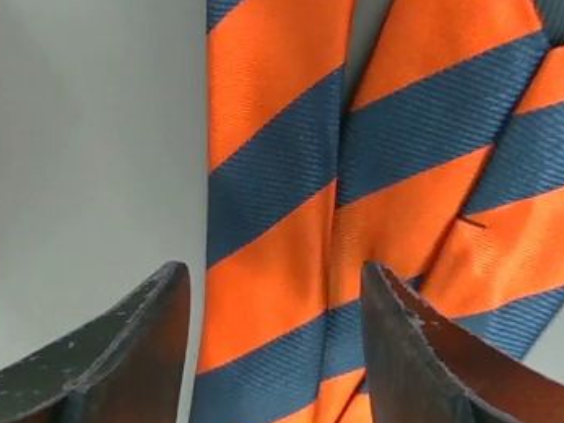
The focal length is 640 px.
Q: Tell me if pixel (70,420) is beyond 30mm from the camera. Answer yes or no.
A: yes
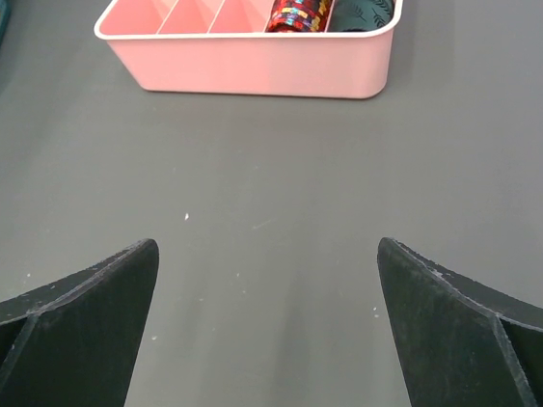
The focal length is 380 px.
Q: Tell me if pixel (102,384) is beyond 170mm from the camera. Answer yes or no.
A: no
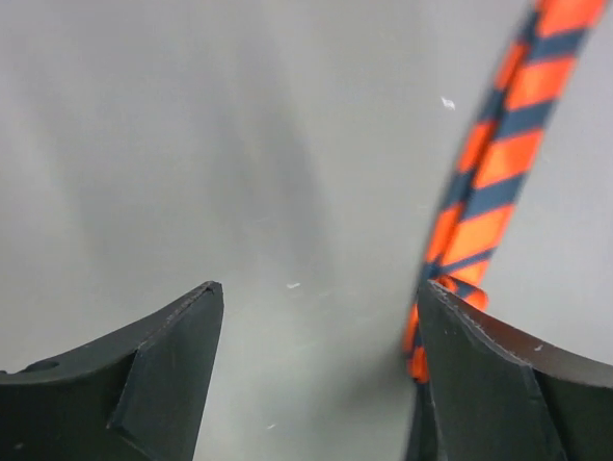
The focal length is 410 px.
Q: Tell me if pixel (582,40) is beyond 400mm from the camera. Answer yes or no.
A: no
